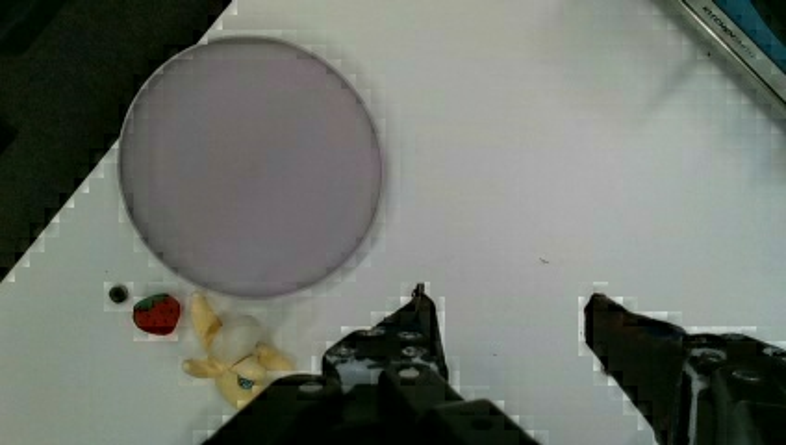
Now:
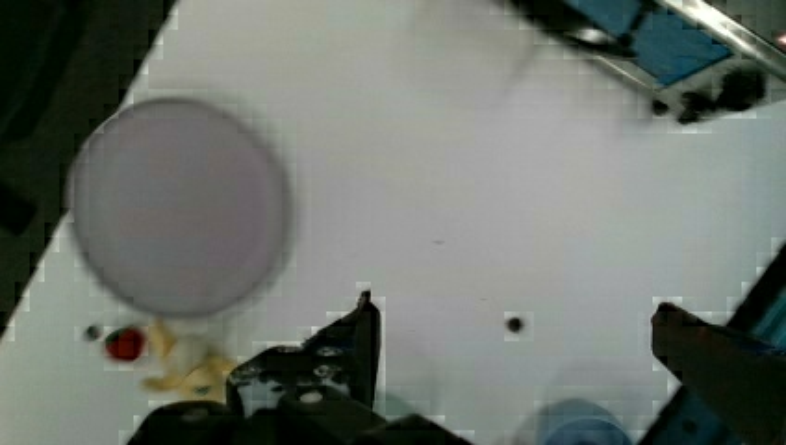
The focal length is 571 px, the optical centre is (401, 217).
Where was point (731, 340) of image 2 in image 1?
on the gripper
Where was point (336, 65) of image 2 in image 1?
out of view
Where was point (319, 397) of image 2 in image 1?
on the gripper
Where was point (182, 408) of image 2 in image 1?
on the gripper
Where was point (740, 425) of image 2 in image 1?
on the gripper
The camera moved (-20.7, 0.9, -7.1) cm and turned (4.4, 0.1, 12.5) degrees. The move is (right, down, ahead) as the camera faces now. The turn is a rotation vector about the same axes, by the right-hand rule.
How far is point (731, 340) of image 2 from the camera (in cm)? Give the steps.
Match in image 1: it moves with the camera, so can't triangulate
Depth ≈ 13.6 cm
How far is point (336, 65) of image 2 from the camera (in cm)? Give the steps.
Match in image 1: out of view, so can't triangulate
Depth ≈ 53.6 cm
